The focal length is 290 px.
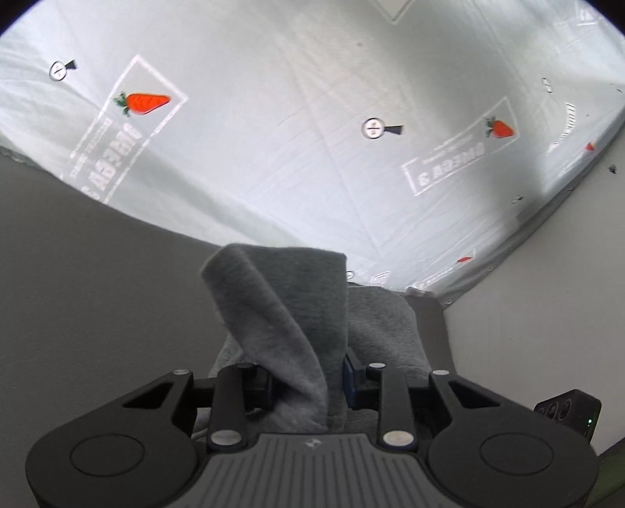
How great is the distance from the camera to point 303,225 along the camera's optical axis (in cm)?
44.0

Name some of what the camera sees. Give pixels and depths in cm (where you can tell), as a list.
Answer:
- grey garment (281,313)
- white printed sheet (297,129): 29.9 cm

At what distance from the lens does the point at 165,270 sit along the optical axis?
0.328 metres

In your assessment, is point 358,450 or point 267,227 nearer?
point 358,450

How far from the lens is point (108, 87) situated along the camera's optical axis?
20.7 cm

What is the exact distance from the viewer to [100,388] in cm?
19.2

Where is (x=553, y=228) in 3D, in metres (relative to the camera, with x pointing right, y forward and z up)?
(0.734, 0.646, 0.163)

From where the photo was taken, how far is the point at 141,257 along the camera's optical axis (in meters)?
0.316

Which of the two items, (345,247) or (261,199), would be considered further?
(345,247)

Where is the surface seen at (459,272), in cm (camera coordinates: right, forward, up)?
(45.6, 81.6, 2.9)

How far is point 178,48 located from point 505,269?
0.937 meters

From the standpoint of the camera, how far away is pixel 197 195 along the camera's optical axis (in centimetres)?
35.9

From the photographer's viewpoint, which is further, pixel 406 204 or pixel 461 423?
pixel 406 204

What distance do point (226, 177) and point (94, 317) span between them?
0.758 ft

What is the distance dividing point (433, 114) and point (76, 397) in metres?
0.491

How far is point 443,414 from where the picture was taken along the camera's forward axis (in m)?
0.070

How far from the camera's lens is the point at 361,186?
15.32 inches

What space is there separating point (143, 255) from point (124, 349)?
136 mm
